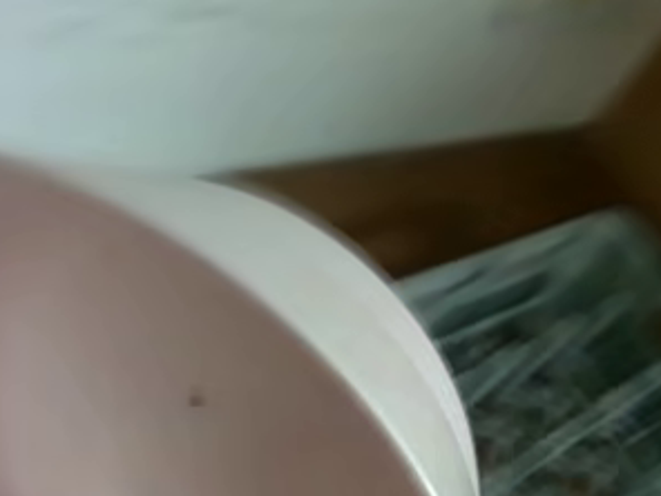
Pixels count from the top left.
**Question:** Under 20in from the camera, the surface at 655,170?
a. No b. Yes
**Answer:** a.

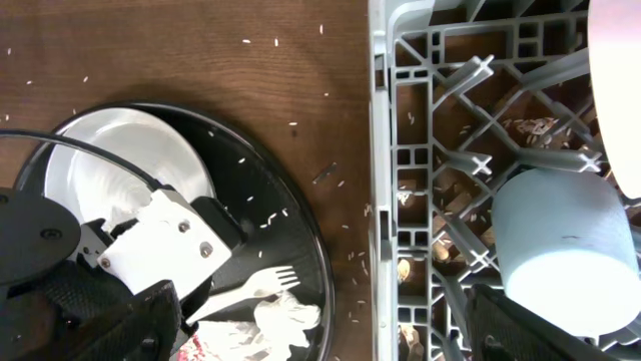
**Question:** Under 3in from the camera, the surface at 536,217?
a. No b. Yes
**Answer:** a.

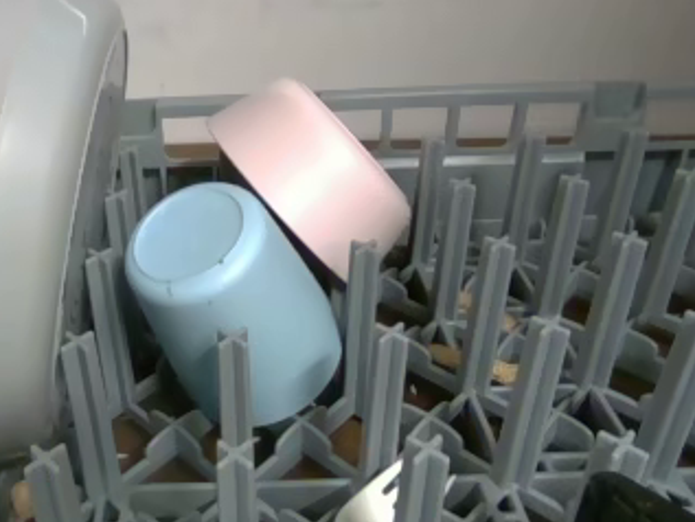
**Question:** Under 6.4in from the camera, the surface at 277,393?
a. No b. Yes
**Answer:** a.

